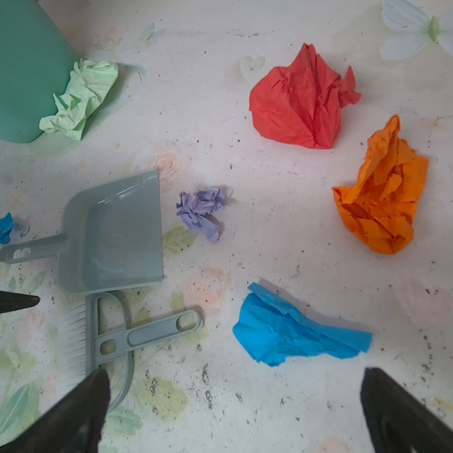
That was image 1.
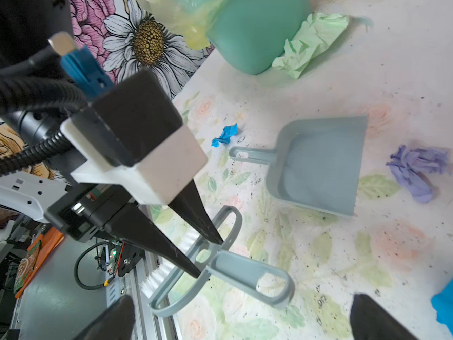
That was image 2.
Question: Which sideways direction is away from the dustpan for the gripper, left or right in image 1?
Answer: right

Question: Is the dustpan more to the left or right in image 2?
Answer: right

